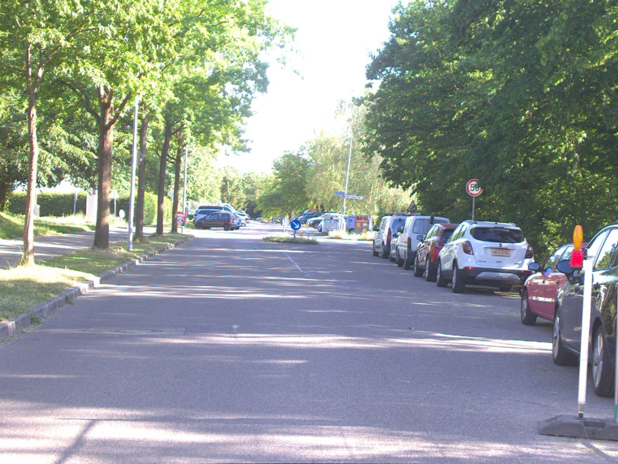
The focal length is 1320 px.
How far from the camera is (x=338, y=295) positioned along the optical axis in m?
25.6

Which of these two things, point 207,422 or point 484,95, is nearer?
point 207,422

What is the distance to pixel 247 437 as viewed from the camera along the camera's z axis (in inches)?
364

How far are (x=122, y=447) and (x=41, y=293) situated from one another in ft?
41.1

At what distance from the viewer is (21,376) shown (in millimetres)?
12308

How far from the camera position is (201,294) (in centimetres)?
2509

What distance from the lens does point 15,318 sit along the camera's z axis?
16.8 m

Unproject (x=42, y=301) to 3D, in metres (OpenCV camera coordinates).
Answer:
(-3.93, 1.01, 19.49)

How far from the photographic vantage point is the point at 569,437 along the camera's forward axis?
9.51 meters

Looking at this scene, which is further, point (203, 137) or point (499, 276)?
point (203, 137)

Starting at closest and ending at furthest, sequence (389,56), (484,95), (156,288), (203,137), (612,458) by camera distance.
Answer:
(612,458) → (156,288) → (484,95) → (389,56) → (203,137)

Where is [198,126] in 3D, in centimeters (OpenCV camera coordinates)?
(-547, -519, 6533)

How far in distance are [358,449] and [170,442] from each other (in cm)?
129

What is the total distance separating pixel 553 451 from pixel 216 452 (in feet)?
7.51

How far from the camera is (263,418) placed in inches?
398

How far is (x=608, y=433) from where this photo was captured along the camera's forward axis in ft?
31.1

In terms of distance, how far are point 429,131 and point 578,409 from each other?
161ft

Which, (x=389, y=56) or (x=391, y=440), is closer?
(x=391, y=440)

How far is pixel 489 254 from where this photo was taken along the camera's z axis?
29219mm

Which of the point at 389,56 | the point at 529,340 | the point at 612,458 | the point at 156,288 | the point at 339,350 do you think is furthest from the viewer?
the point at 389,56

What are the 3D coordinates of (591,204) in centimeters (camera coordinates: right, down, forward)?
(737, -71, 3464)

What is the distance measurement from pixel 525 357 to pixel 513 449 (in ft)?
21.8

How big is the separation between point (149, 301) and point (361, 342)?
7.24 meters
